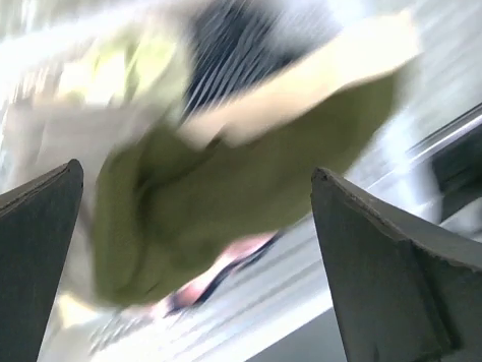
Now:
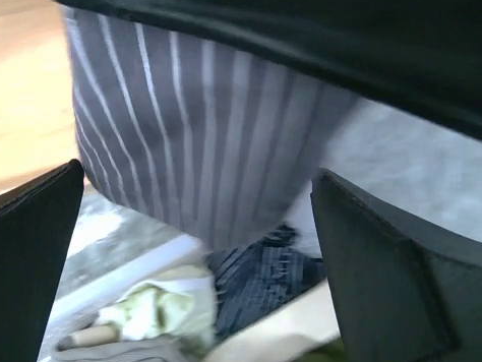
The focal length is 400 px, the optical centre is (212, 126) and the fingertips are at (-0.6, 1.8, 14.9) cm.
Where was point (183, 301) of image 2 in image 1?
[157, 59]
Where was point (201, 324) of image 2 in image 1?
[174, 92]
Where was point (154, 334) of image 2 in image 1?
[122, 97]
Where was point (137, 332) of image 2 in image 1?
[104, 95]
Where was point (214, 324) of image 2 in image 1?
[188, 91]
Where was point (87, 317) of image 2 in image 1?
[51, 73]
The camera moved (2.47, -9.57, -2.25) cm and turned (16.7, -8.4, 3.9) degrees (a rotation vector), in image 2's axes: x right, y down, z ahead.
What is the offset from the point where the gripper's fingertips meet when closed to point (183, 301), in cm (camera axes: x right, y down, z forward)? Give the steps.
Same point in image 1: (157, 59)
Lens distortion: small
Corrected for the turn = (157, 59) rotated by (-16.7, 8.4, -3.9) degrees = (216, 179)
Disparity in y = 179 - 301 = -122 px
Pixels from centre = 179 - 126 = 53 px
Depth = (focal length * move down - pixels from centre * move ahead) / disparity = (400 * (-9.57) - 53 * (-2.25)) / (-122) = (-3828 - (-119.25)) / (-122) = -3708.75 / (-122) = 30.4 cm
Right of the camera = (x - centre x) * depth / focal length = (183 - 212) * 30.4 / 400 = -2.2 cm
Down from the camera = (y - centre y) * depth / focal length = (301 - 126) * 30.4 / 400 = 13.3 cm
Offset = (right, down, depth) - fingertips = (-2.2, 13.3, 30.4) - (-0.6, 1.8, 14.9) = (-1.6, 11.5, 15.5) cm
If I closed now, would that point be between the fingertips? no
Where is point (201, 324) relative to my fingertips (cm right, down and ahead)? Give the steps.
Same point in image 1: (174, 92)
Lens distortion: small
Corrected for the turn = (174, 92) rotated by (-16.7, 8.4, -3.9) degrees = (235, 211)
Disparity in y = 211 - 324 = -113 px
Pixels from centre = 211 - 126 = 85 px
Depth = (focal length * move down - pixels from centre * move ahead) / disparity = (400 * (-9.57) - 85 * (-2.25)) / (-113) = (-3828 - (-191.25)) / (-113) = -3636.75 / (-113) = 32.2 cm
Right of the camera: about -0.8 cm
Down from the camera: about 16.1 cm
Offset = (right, down, depth) - fingertips = (-0.8, 16.1, 32.2) - (-0.6, 1.8, 14.9) = (-0.2, 14.3, 17.3) cm
If I closed now, would that point be between the fingertips? no
